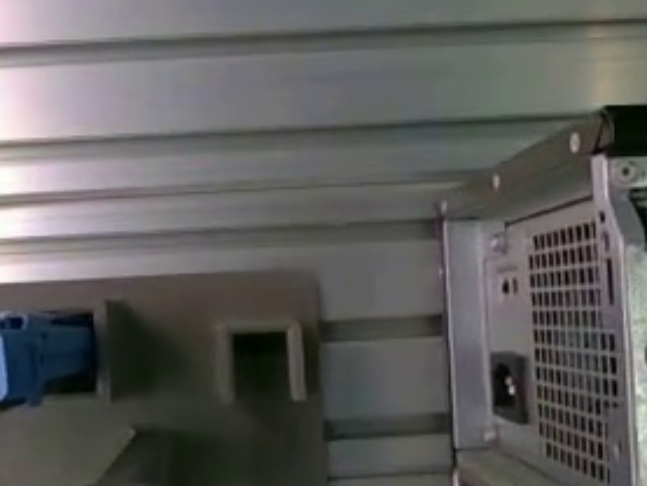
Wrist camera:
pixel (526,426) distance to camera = 32 cm
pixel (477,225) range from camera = 37 cm
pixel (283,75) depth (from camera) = 38 cm
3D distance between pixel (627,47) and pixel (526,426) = 17 cm
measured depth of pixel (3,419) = 35 cm
